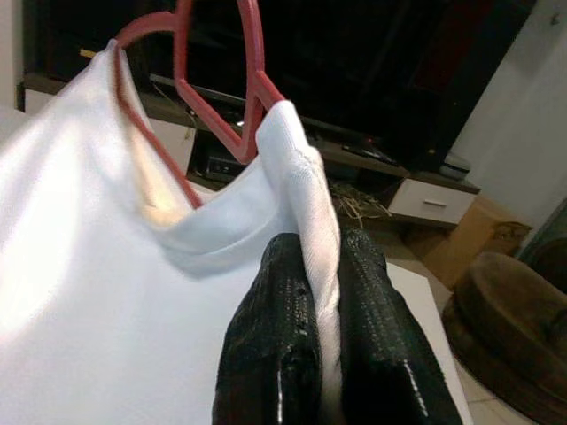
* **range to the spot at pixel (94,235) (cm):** 16
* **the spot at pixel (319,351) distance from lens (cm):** 6
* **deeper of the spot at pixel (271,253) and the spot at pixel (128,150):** spot at pixel (128,150)
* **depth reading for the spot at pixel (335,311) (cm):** 7
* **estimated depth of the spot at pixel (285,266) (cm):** 7
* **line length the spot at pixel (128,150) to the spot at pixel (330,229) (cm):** 14
